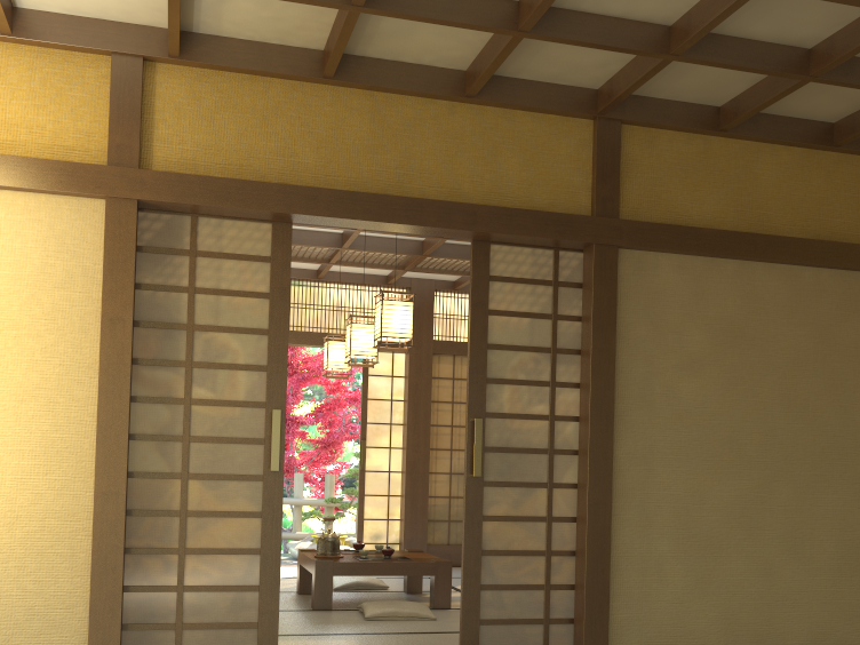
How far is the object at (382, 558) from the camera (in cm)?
749.5
